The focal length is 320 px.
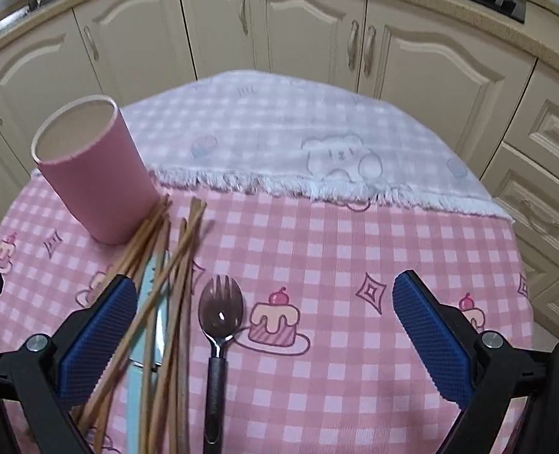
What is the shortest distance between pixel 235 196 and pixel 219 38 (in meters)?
0.994

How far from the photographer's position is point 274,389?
201 millimetres

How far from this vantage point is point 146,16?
927 millimetres

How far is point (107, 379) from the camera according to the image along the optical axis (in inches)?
7.60

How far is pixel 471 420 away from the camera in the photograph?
0.049 metres

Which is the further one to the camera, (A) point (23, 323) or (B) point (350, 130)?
(B) point (350, 130)

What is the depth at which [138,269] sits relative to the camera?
24.8cm

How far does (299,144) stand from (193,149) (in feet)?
0.375

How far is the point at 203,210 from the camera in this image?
0.274m

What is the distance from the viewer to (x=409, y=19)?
0.539 m

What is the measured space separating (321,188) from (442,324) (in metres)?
0.215

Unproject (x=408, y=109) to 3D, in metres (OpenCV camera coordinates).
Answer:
(0.332, -0.288, 0.717)

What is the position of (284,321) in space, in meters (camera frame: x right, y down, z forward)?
(0.004, 0.070, 0.229)

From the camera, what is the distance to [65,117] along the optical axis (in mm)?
215

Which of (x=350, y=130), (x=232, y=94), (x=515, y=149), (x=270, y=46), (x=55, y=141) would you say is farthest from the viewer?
(x=270, y=46)

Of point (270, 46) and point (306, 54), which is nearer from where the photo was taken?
point (306, 54)

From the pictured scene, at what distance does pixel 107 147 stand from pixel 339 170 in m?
0.210
